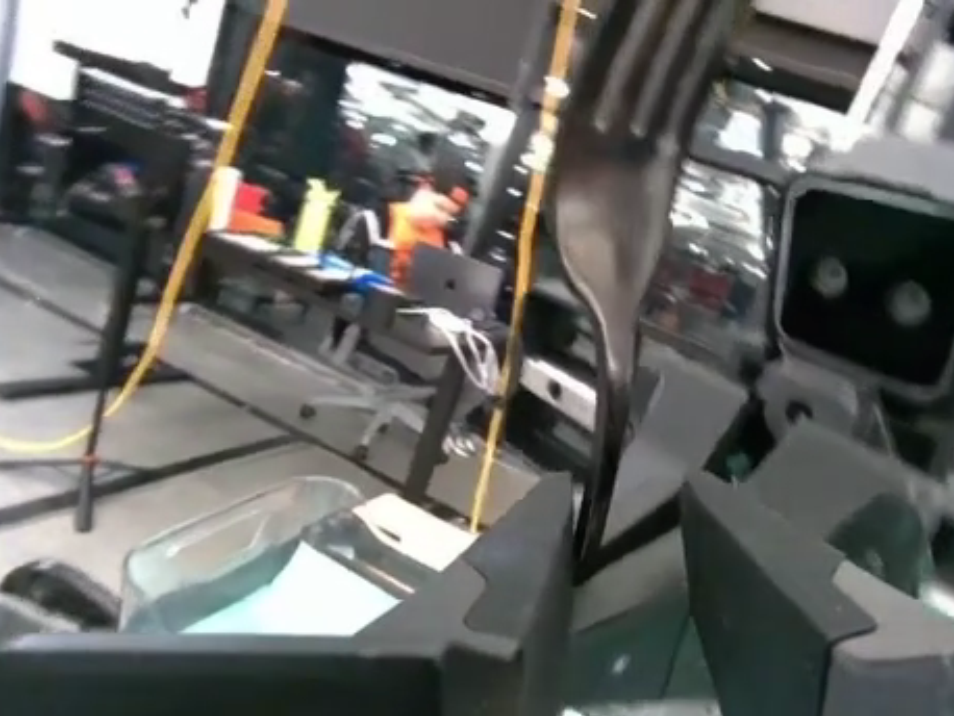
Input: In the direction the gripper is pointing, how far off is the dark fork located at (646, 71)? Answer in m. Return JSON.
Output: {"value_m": 0.015}
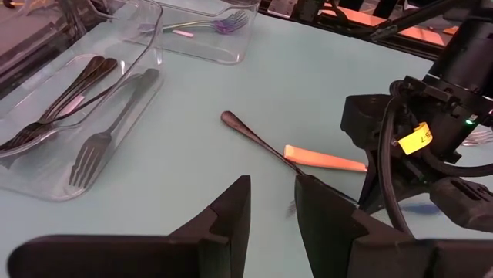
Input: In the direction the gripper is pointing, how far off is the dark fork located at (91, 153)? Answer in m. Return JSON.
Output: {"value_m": 0.161}
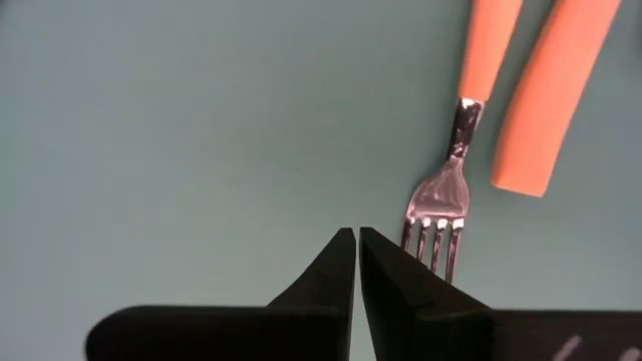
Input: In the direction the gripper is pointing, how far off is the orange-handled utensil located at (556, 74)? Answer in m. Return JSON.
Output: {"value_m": 0.017}
